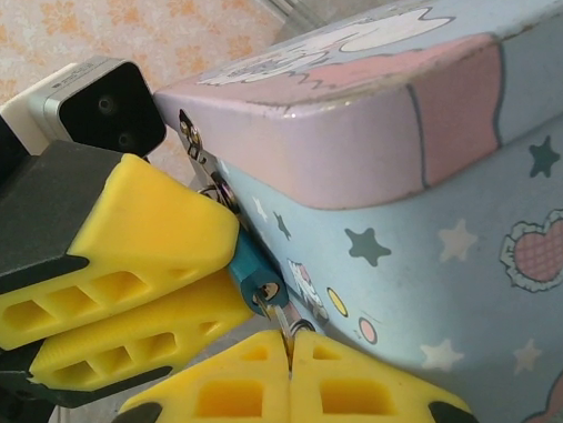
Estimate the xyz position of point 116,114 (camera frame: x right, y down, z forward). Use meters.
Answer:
(-0.069, -0.040, 0.180)

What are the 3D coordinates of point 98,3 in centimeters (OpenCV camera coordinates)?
(-28.2, -31.9, 65.6)

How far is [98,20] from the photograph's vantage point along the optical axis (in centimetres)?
65.7

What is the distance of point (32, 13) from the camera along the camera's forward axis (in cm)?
61.9

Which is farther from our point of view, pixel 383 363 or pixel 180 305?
pixel 180 305

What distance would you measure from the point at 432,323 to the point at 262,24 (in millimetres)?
793

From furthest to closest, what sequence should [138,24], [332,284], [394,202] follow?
[138,24], [332,284], [394,202]

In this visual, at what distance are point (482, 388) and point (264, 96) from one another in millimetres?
66

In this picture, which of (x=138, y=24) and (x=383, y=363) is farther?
(x=138, y=24)

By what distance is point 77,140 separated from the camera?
0.171 meters

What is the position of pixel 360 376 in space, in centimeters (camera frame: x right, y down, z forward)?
(1.3, 2.7, 7.3)

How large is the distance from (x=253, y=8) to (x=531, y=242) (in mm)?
794

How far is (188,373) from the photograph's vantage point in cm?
7.5

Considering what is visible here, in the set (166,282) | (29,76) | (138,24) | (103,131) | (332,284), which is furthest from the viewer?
(138,24)

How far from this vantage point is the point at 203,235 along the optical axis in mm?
115

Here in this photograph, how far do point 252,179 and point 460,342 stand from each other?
0.176ft

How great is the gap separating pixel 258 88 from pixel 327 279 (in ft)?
0.129

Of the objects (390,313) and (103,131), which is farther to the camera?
(103,131)

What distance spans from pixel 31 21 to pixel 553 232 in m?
0.735

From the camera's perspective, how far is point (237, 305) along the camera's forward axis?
0.415ft

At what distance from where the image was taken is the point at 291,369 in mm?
76

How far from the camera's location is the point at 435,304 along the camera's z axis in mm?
71

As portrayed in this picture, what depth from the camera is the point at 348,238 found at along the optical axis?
0.233ft
